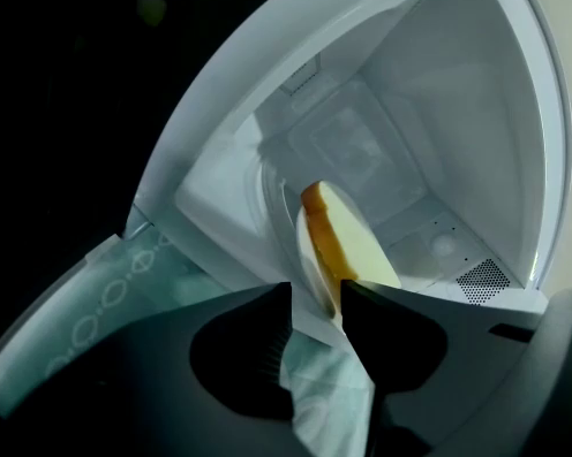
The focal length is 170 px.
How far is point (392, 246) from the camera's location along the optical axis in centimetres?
28.1

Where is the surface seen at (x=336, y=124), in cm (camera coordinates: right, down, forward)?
(8.3, -17.6, 25.4)

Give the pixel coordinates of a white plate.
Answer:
(313, 253)

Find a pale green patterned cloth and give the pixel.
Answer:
(326,400)

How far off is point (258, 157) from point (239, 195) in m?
0.057

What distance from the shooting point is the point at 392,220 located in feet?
1.023

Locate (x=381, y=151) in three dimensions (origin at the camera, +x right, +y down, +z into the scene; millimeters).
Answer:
(169, -136, 260)

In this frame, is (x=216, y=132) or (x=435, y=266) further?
(x=435, y=266)

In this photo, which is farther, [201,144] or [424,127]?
[424,127]

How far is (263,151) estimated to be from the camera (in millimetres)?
170

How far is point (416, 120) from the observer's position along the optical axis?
17.3 cm

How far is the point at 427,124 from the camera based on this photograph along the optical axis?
0.161 meters

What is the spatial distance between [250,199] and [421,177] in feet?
1.040

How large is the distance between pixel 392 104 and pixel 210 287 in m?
0.321

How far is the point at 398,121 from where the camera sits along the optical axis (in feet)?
0.693

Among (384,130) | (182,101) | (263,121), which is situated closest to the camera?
(182,101)

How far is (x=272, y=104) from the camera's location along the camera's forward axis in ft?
0.532

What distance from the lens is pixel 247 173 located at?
5.54 inches

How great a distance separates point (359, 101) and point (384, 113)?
0.159 ft

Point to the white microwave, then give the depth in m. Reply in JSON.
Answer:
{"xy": [403, 105], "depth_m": 0.173}
